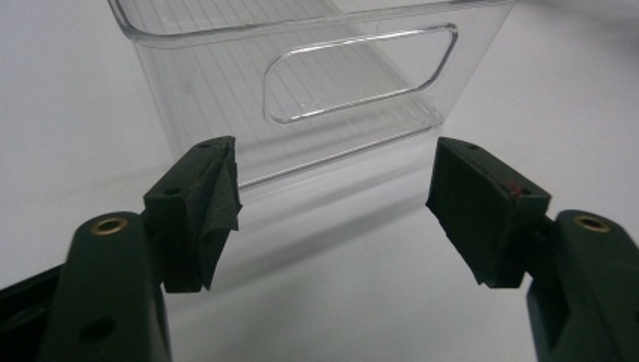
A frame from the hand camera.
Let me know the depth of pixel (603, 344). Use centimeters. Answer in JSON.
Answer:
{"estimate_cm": 5.0}
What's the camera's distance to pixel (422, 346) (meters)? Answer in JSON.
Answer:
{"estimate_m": 0.126}
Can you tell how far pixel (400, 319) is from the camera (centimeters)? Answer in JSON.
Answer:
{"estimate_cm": 13.1}
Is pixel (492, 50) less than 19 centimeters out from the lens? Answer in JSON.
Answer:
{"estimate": false}
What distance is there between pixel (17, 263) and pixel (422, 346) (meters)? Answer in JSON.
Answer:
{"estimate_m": 0.157}
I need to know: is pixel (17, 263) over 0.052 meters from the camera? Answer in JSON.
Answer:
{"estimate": true}
